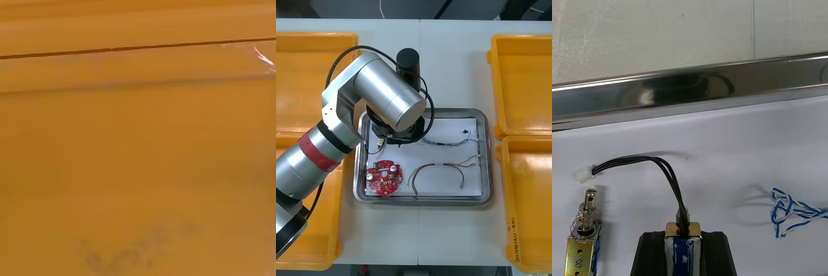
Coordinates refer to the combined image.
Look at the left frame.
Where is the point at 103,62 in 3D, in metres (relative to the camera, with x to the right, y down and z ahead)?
(-0.015, -0.033, 0.188)

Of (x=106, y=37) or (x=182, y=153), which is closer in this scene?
(x=106, y=37)

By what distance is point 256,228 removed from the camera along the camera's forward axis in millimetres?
298

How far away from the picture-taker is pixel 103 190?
0.28m

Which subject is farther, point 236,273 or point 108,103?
point 236,273

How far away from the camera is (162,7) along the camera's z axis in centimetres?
19.6

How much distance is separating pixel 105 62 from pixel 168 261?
0.17m

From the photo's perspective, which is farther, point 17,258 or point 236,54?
point 17,258

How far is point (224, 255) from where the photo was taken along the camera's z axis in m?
0.30

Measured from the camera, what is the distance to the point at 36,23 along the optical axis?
18.0cm

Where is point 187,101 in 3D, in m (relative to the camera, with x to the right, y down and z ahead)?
(0.029, -0.022, 0.265)

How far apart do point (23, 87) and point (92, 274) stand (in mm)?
161

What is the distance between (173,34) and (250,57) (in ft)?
0.12

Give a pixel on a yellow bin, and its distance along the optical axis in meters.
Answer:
(102, 181), 0.278 meters

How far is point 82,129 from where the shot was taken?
266 millimetres

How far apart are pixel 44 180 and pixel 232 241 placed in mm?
129

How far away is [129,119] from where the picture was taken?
26.5cm

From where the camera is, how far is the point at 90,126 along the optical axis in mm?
265
